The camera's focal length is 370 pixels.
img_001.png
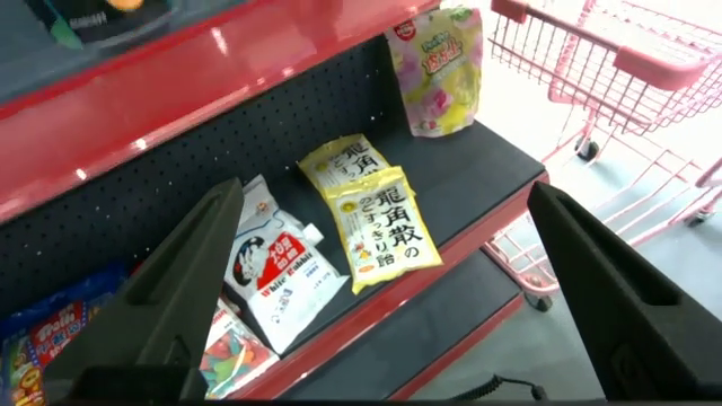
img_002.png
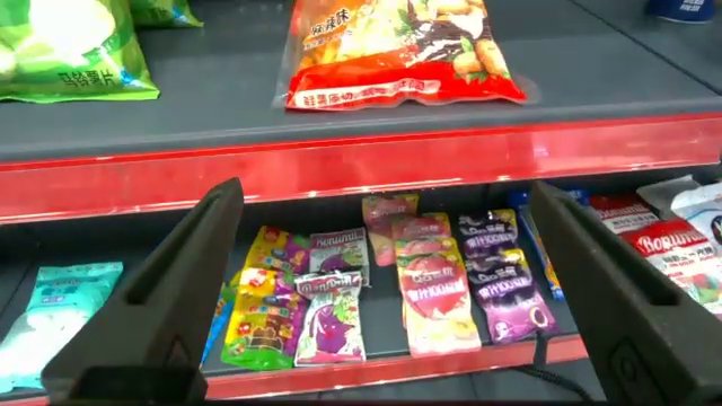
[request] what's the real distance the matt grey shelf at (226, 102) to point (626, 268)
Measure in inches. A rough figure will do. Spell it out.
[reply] Eleven inches.
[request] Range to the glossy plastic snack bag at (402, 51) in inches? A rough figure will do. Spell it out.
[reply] Ten inches.
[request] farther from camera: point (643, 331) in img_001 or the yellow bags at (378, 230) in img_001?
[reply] The yellow bags at (378, 230) in img_001.
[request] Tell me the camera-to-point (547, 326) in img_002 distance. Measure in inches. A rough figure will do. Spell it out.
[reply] Twenty-three inches.
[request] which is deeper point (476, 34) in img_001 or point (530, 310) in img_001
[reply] Point (530, 310) in img_001.
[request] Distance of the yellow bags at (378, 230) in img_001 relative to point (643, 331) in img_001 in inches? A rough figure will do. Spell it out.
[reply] Nineteen inches.
